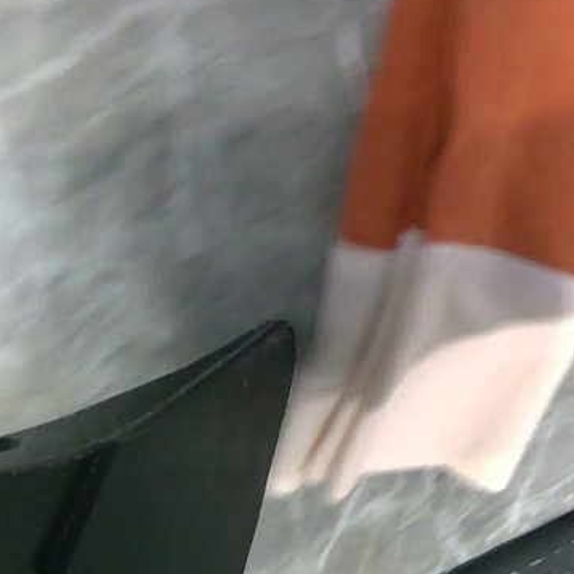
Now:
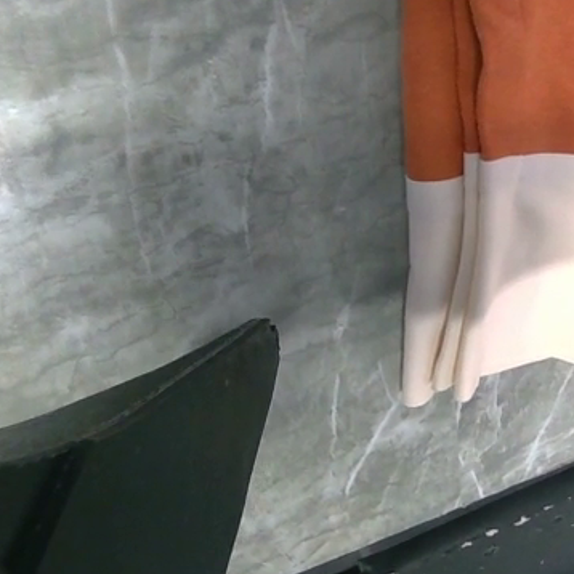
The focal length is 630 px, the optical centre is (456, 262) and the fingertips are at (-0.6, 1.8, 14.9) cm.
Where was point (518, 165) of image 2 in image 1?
[457, 256]
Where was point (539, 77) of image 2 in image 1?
[498, 172]
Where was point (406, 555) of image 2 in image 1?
out of view
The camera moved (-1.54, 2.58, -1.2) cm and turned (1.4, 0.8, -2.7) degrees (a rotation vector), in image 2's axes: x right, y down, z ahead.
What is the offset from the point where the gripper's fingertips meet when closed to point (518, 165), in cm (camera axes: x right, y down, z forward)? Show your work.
In image 1: (457, 256)
Lens distortion: small
With the camera's turn undone = (457, 256) rotated by (-1.4, -0.8, 2.7) degrees = (448, 271)
Disparity in y = 271 − 165 = 106 px
Pixels from centre = 271 − 262 = 9 px
Depth = (focal length × move down − pixels from centre × move ahead) ÷ disparity = (630 × 2.58 − 9 × (-1.2)) ÷ 106 = (1625.4 − (-10.8)) ÷ 106 = 1636.2 ÷ 106 = 15.4 cm
Right of the camera = (x − centre x) × depth ÷ focal length = (518 − 456) × 15.4 ÷ 630 = 1.5 cm
Down from the camera = (y − centre y) × depth ÷ focal length = (165 − 262) × 15.4 ÷ 630 = -2.4 cm
Offset = (right, down, depth) − fingertips = (1.5, -2.4, 15.4) − (-0.6, 1.8, 14.9) = (2.1, -4.2, 0.5) cm
Between the fingers? no
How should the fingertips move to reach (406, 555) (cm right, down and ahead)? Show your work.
In image 1: out of view, so can't triangulate
Depth by eye ≈ 23.7 cm
Right of the camera = (x − centre x) × depth ÷ focal length = (406 − 456) × 23.7 ÷ 630 = -1.9 cm
Down from the camera = (y − centre y) × depth ÷ focal length = (555 − 262) × 23.7 ÷ 630 = 11.0 cm
Offset = (right, down, depth) − fingertips = (-1.9, 11.0, 23.7) − (-0.6, 1.8, 14.9) = (-1.3, 9.2, 8.8) cm
Between the fingers? no
